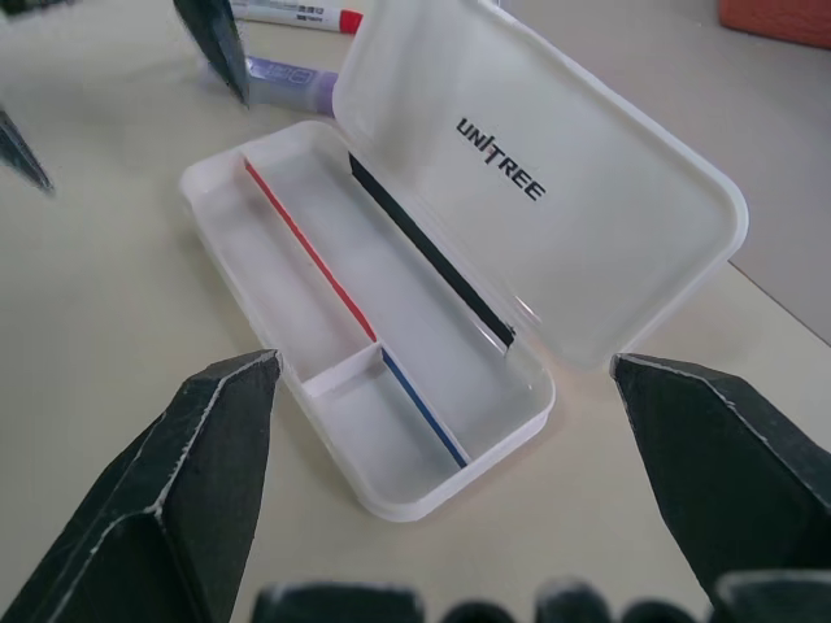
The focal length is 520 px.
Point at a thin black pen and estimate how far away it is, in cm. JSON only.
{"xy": [429, 253], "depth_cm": 23.9}
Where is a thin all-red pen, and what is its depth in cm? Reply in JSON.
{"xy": [310, 248], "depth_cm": 23.7}
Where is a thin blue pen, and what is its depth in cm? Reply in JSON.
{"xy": [423, 409], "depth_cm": 20.4}
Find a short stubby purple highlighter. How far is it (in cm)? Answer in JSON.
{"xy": [288, 85], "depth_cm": 29.3}
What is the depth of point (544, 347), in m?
0.216
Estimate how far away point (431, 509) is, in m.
0.188
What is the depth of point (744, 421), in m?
0.067
